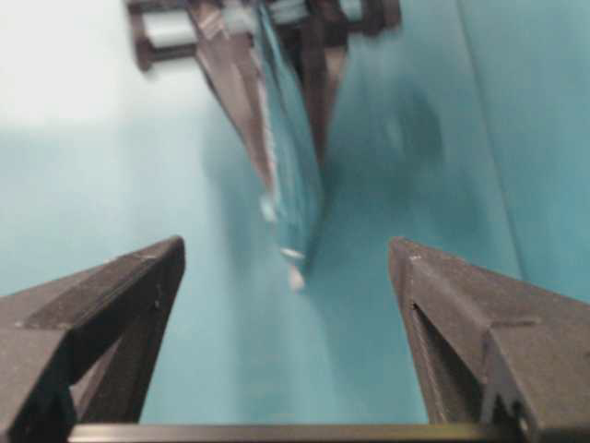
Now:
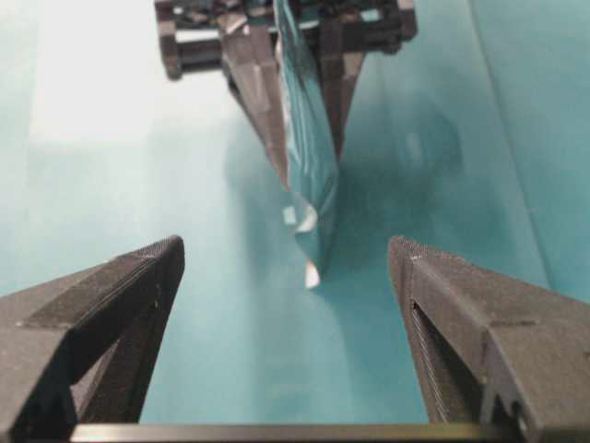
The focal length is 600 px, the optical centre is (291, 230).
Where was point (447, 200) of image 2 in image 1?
[427, 194]
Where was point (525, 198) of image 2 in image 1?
[503, 191]
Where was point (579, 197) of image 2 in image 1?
[556, 189]
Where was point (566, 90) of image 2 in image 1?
[546, 76]
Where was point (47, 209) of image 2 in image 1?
[16, 206]
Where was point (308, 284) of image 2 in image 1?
[291, 283]
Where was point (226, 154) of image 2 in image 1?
[201, 145]
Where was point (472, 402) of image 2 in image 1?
on the gripper
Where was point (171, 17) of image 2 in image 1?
[142, 11]
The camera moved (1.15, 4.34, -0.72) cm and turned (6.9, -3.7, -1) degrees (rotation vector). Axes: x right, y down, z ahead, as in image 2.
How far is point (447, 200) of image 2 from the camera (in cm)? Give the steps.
Match in image 1: (427, 194)
Lens distortion: small
With the camera's turn undone = (427, 194) rotated by (-6.9, 3.7, 1) degrees = (468, 269)
Disparity in y = 269 - 200 = 69 px
Pixels from centre = 269 - 230 = 39 px
Depth = (focal length × move down - pixels from centre × move ahead) / disparity = (600 × 4.34 - 39 × (-0.72)) / 69 = (2604 - (-28.08)) / 69 = 2632.08 / 69 = 38.1 cm
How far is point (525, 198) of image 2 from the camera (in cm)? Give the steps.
Match in image 1: (503, 191)
Lens distortion: small
With the camera's turn undone = (503, 191) rotated by (-6.9, 3.7, 1) degrees = (548, 267)
Disparity in y = 267 - 198 = 69 px
Pixels from centre = 267 - 230 = 37 px
Depth = (focal length × move down - pixels from centre × move ahead) / disparity = (600 × 4.34 - 37 × (-0.72)) / 69 = (2604 - (-26.64)) / 69 = 2630.64 / 69 = 38.1 cm
